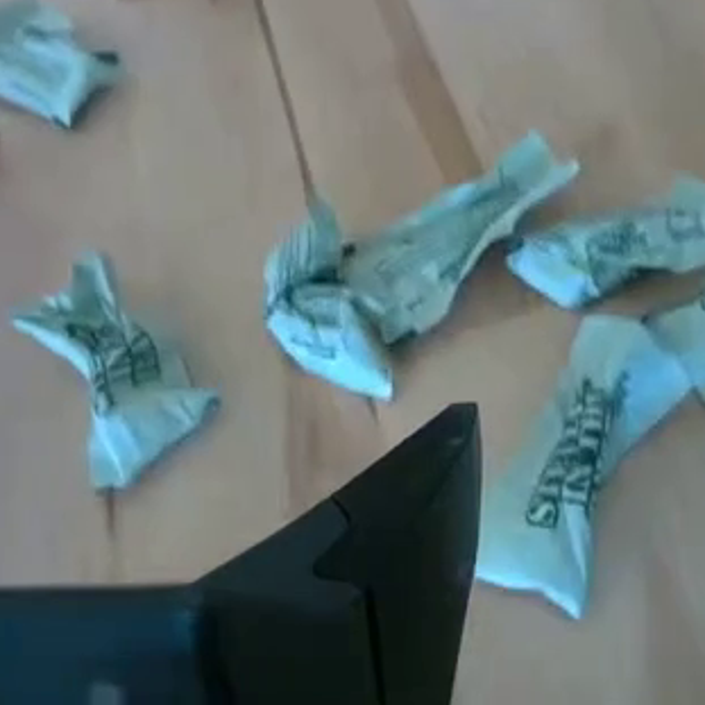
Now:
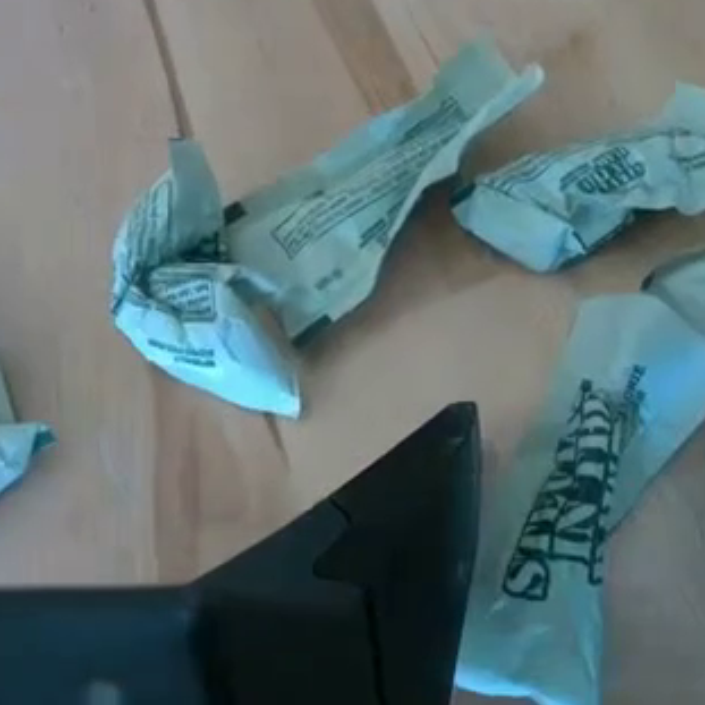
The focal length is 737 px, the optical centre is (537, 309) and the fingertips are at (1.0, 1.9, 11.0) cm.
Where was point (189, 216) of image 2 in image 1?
[322, 253]
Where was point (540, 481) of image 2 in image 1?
[552, 448]
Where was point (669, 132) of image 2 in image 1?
[667, 212]
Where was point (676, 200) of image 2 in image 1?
[669, 262]
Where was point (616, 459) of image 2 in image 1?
[606, 436]
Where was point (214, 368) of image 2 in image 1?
[334, 360]
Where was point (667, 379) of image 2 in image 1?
[644, 384]
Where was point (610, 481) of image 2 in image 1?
[602, 451]
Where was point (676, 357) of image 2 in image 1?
[651, 369]
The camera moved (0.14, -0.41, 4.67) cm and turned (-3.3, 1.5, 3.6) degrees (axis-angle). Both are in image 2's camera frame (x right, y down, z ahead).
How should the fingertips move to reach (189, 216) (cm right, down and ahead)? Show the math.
Same point in image 1: (322, 253)
Lens distortion: small
With the camera's turn undone = (322, 253) rotated by (3.3, -1.5, -3.6) degrees = (295, 224)
Parallax in x = 295 - 189 = 106 px
Pixels from centre = 295 - 537 = -242 px
Depth = (focal length * move right - pixels from centre * move ahead) / parallax = (737 * 0.14 - (-242) * 4.67) / 106 = (103.18 - (-1130.14)) / 106 = 1233.32 / 106 = 11.6 cm
Right of the camera = (x - centre x) * depth / focal length = (189 - 537) * 11.6 / 737 = -5.5 cm
Down from the camera = (y - centre y) * depth / focal length = (216 - 309) * 11.6 / 737 = -1.5 cm
Offset = (right, down, depth) - fingertips = (-5.5, -1.5, 11.6) - (1.0, 1.9, 11.0) = (-6.5, -3.4, 0.6) cm
Between the fingers? no
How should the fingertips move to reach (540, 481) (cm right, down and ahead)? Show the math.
Same point in image 1: (552, 448)
Lens distortion: small
With the camera's turn undone = (552, 448) rotated by (3.3, -1.5, -3.6) degrees = (540, 404)
Parallax in y = 404 - 481 = -77 px
Pixels from centre = 404 - 309 = 95 px
Depth = (focal length * move down - pixels from centre * move ahead) / parallax = (737 * (-0.41) - 95 * 4.67) / (-77) = (-302.17 - 443.65) / (-77) = -745.82 / (-77) = 9.7 cm
Right of the camera = (x - centre x) * depth / focal length = (540 - 537) * 9.7 / 737 = 0.0 cm
Down from the camera = (y - centre y) * depth / focal length = (481 - 309) * 9.7 / 737 = 2.3 cm
Offset = (right, down, depth) - fingertips = (0.0, 2.3, 9.7) - (1.0, 1.9, 11.0) = (-1.0, 0.4, -1.3) cm
Between the fingers? yes
